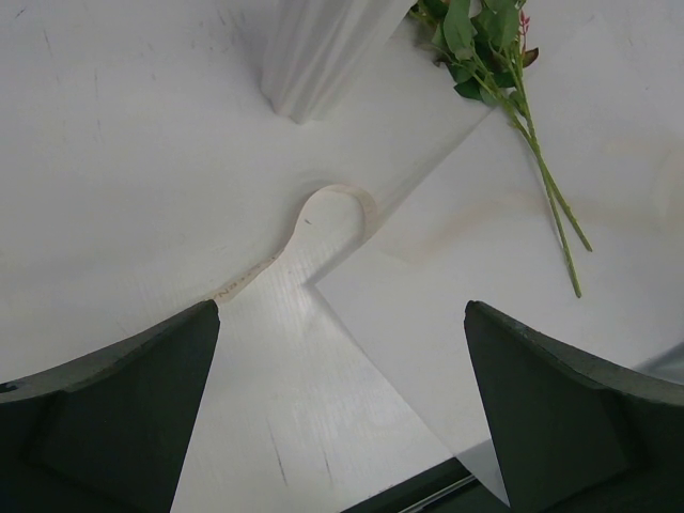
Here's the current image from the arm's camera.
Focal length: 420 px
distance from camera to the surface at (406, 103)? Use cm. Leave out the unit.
44.2
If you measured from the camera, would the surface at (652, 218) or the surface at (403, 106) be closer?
surface at (403, 106)
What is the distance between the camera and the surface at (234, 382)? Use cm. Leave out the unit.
36.5
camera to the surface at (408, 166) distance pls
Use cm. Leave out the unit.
43.7
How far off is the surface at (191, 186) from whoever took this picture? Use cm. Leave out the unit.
36.4
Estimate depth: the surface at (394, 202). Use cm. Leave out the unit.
42.8
